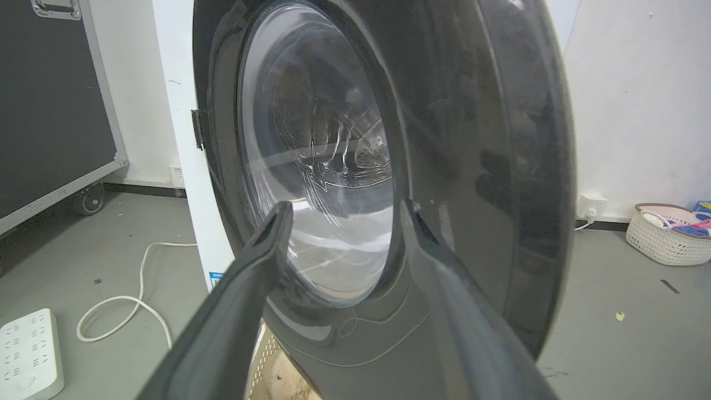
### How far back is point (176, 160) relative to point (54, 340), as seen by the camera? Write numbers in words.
five hundred forty-one millimetres

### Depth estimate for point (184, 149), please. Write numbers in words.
four hundred sixty-seven millimetres

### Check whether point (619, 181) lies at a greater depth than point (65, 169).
yep

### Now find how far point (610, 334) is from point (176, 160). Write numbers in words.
one thousand five hundred forty-two millimetres

